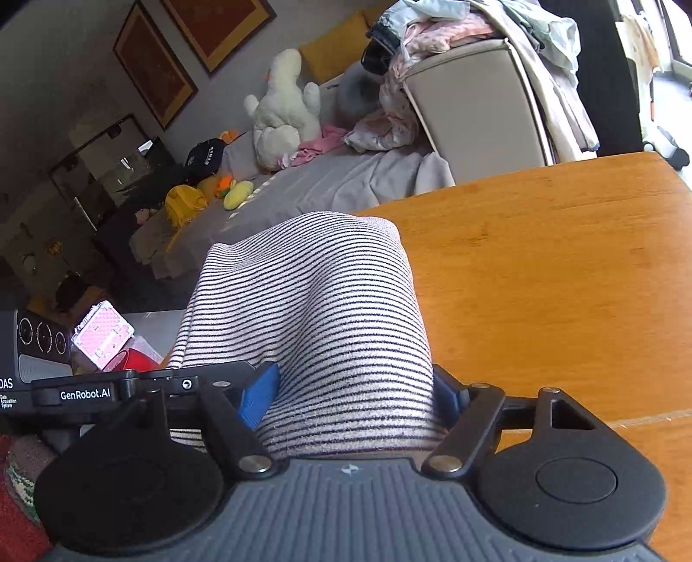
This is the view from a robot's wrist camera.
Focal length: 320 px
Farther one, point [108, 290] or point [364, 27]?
Point [108, 290]
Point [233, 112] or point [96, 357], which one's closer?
Point [96, 357]
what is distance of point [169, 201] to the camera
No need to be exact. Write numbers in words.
Six feet
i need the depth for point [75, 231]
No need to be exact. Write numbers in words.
Seven feet
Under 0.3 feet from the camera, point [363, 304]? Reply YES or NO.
NO
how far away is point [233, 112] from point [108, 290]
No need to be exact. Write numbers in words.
Six feet
